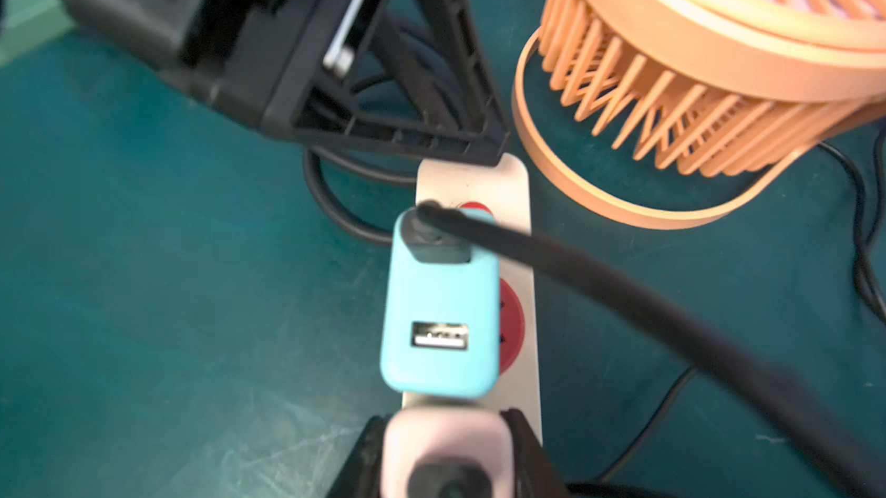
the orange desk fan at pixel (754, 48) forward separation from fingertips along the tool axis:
2.7 in
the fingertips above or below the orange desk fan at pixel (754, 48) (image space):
below
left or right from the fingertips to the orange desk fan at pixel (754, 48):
right
